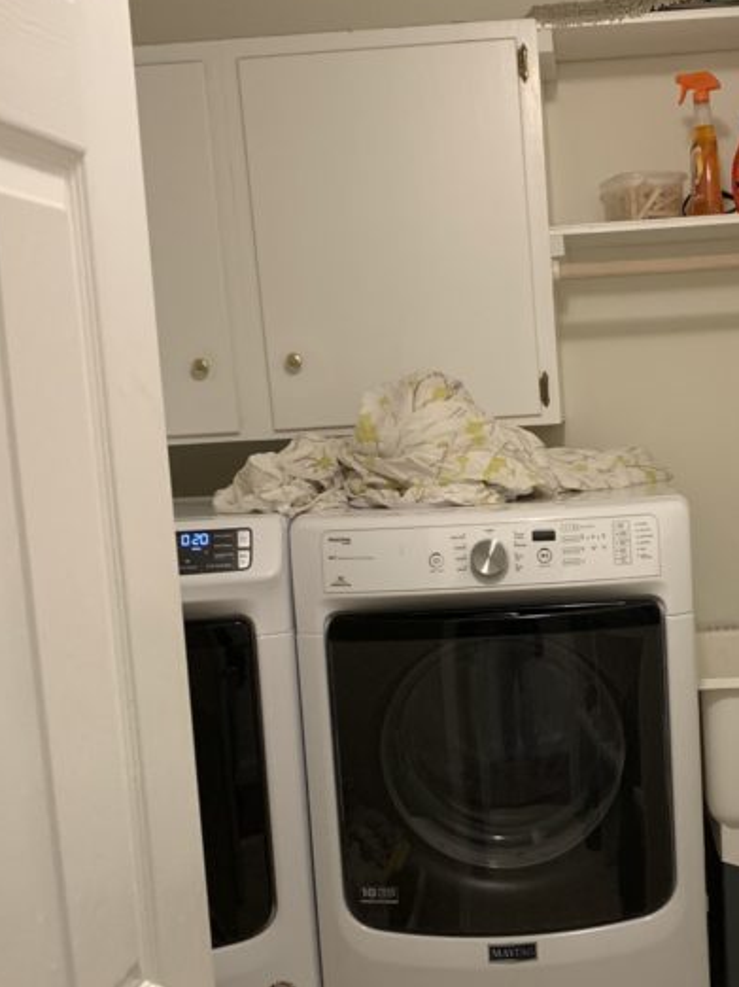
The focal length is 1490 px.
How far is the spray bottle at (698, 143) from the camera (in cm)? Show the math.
Opposite edges: (697, 71), (707, 215)
Actual size ≈ 27.9 cm
Apparent size = √((707 - 697)² + (215 - 71)²) = 144 px
Distance from the camera = focal length × actual size / apparent size = 1490 × 27.9 / 144 = 288.7 cm
